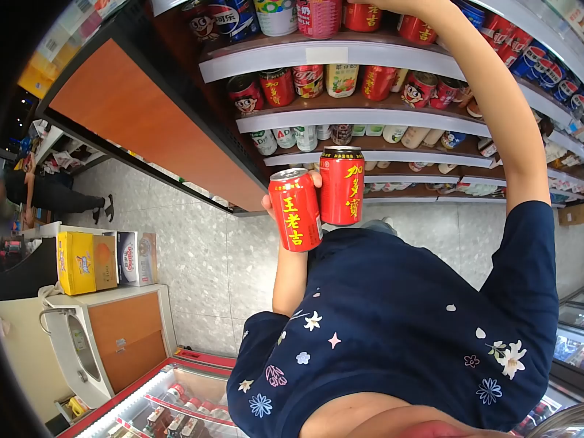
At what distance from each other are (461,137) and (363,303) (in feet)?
2.327

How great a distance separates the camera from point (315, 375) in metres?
0.181

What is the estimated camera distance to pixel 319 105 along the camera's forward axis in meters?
0.499

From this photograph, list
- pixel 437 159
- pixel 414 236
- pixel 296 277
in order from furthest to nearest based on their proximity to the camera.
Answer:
pixel 414 236, pixel 437 159, pixel 296 277

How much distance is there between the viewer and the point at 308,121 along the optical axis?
1.840 feet

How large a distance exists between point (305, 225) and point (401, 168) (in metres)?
0.851

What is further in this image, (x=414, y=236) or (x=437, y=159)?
(x=414, y=236)

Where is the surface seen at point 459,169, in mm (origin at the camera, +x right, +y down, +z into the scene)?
(816, -266, 862)

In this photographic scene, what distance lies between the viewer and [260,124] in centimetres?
55.1

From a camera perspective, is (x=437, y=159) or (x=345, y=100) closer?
(x=345, y=100)

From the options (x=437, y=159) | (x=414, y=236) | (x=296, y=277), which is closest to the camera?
(x=296, y=277)

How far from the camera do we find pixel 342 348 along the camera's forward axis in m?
0.197

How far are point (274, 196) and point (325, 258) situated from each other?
0.589 ft

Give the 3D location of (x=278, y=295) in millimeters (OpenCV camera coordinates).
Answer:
(-29, 147, 417)

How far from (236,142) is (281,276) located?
335 mm

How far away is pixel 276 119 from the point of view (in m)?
0.544

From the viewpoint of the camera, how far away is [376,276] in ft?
0.908

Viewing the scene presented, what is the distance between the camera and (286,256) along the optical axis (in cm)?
40.8

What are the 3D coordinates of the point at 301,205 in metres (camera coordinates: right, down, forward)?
(0.013, -0.018, 0.298)

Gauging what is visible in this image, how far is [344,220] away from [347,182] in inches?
2.19

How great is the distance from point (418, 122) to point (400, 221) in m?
0.970

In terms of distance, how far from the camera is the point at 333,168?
29.9cm
